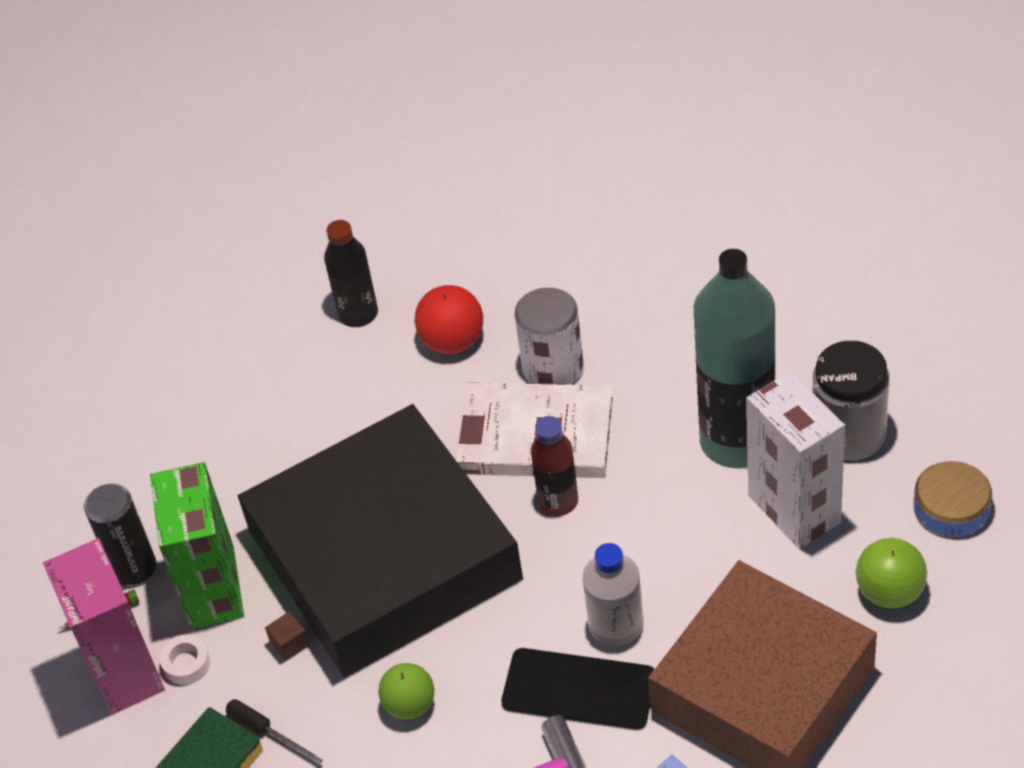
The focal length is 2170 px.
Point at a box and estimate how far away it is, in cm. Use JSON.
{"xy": [795, 459], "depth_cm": 229.9}
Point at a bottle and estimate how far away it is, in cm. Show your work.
Pixel: (613, 596)
Endpoints: (585, 597), (640, 591)
Size in the image = sqrt((640 - 585)**2 + (597 - 591)**2) = 55 px
Physical size ~ 5.8 cm
Distance from the camera = focal length * physical size / size in the image = 2170 * 5.8 / 55 = 228.8 cm
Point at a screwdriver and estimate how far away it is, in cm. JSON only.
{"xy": [260, 724], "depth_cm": 232.1}
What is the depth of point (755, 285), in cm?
230.8
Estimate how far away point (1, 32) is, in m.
3.096
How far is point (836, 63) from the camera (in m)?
2.894
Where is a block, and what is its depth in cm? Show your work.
Pixel: (287, 636)
Endpoints: (276, 619), (298, 652)
Size in the image = sqrt((298 - 276)**2 + (652 - 619)**2) = 40 px
Physical size ~ 4.4 cm
Distance from the camera = focal length * physical size / size in the image = 2170 * 4.4 / 40 = 238.7 cm
